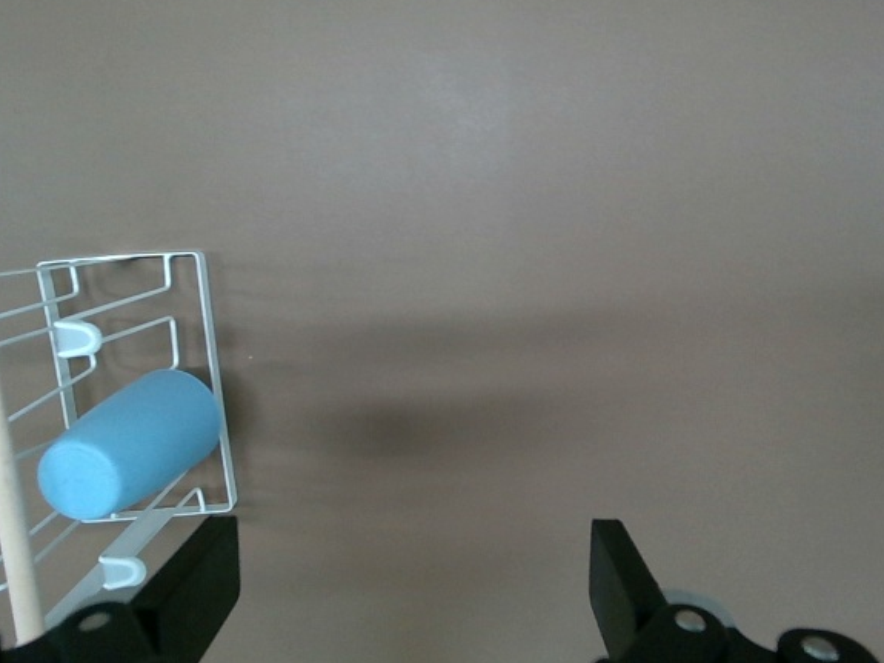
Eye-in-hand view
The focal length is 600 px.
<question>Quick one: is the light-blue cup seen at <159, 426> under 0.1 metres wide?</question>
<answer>yes</answer>
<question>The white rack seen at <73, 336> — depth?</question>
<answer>0.346 metres</answer>
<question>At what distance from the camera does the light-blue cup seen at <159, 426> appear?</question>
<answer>0.395 metres</answer>
